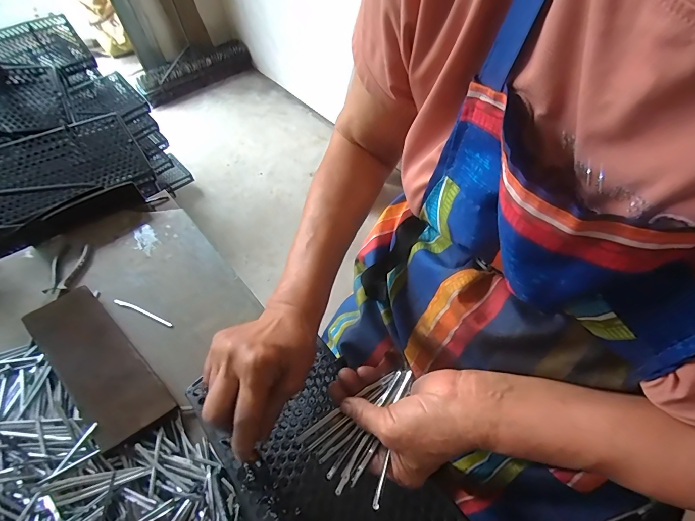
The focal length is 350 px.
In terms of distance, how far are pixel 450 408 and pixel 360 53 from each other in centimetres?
29.5

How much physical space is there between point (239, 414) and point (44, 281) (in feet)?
1.600

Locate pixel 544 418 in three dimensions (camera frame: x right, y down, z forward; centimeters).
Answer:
(13.6, 10.9, 23.9)

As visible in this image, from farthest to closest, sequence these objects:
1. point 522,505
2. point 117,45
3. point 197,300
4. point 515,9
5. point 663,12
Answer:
point 117,45 > point 197,300 > point 522,505 > point 515,9 > point 663,12

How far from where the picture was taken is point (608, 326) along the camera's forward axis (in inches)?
8.24

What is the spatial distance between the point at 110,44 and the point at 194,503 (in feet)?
9.050

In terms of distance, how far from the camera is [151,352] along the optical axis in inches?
18.68

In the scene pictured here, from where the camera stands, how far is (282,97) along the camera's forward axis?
1.765 metres

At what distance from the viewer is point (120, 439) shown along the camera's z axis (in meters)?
0.391

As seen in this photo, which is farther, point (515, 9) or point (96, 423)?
point (96, 423)

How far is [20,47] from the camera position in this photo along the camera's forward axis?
973 mm

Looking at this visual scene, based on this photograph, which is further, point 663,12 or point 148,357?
point 148,357

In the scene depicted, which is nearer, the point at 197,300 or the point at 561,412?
the point at 561,412

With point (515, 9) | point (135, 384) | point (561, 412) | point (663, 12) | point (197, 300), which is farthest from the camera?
point (197, 300)

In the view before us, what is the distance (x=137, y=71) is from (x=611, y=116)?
8.806ft

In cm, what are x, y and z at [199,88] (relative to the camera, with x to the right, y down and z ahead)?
(-78.3, -91.4, 184.0)

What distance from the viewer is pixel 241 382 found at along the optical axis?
0.870 ft

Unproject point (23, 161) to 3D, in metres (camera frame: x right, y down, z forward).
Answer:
(-0.586, -0.179, 0.628)

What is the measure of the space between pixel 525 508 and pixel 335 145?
1.487 ft

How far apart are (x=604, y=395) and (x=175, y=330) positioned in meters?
0.495

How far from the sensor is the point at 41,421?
0.413m

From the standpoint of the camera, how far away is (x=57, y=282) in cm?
53.2

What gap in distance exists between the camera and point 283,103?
5.685 feet
